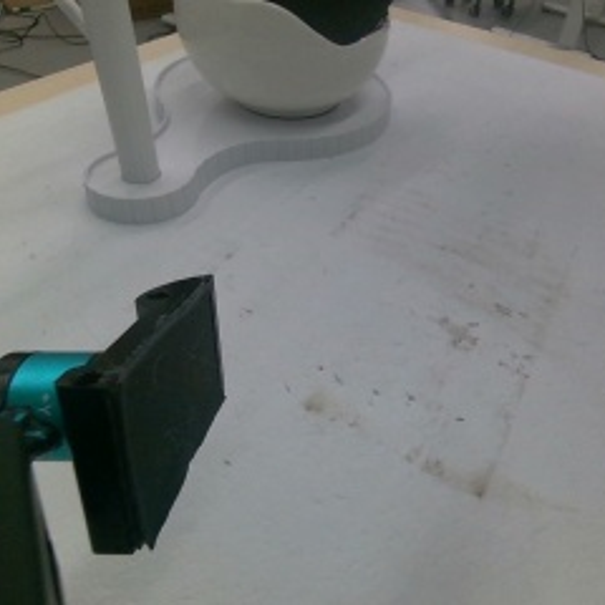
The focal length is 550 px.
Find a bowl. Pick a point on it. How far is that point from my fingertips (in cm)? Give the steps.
Where the fingertips would meet: at (417, 338), depth: about 11.4 cm
Bowl: at (278, 64), depth: about 31.9 cm
Forward = object depth - fingertip depth = 31.9 - 11.4 = 20.5 cm
Right of the fingertips: about -6.4 cm
Down from the fingertips: about -14.7 cm
Distance = sqrt(forward^2 + right^2 + down^2) = sqrt(20.5^2 + (-6.4)^2 + (-14.7)^2) = 26.0 cm
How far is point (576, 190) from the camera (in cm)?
36.2
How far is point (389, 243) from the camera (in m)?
0.298
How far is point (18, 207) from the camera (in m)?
0.289
